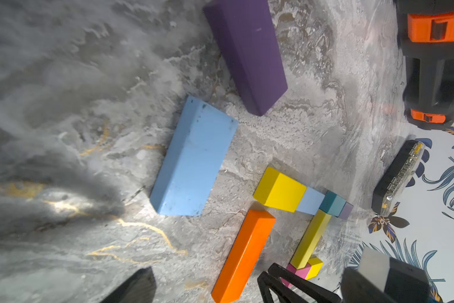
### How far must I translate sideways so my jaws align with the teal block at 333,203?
right: 125 mm

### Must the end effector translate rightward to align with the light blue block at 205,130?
no

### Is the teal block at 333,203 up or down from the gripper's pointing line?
down

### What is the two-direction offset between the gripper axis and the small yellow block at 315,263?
right: 124 mm, then down: 216 mm

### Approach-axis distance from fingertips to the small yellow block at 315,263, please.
185 mm

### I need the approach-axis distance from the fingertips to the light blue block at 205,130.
40 mm

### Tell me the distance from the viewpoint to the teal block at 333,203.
288 mm

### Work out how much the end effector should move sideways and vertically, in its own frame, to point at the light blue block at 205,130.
left: 22 mm, then up: 58 mm

